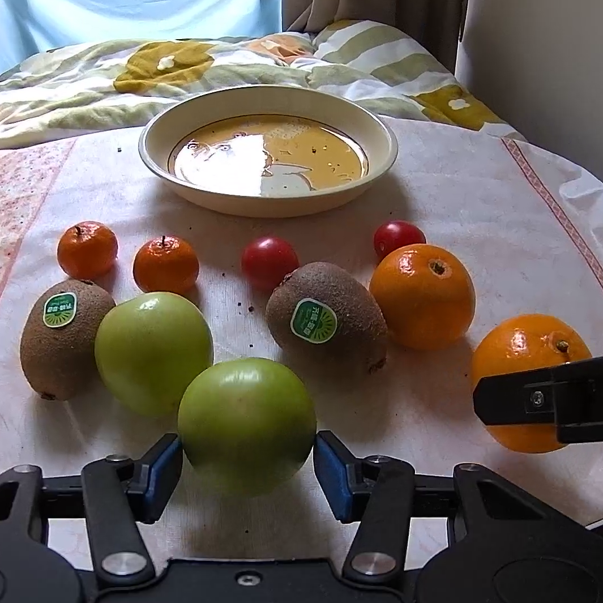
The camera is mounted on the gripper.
What's the camera's distance to the cream plate in centimeters? Round it. Reply in plain English. The cream plate sits about 30 cm away.
Please determine how far apart the cream plate near (380, 142) and the flowered quilt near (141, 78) are. Use centimeters. Round it. Reply in plain English. It comes to 82 cm.
I'm curious how wide the green apple is. Use centimeters. Round it. Reply in plain English. About 5 cm.
Give me the range from the camera to the green apple. Use centimeters. Round it. Reply in plain English. I'd say 13 cm.
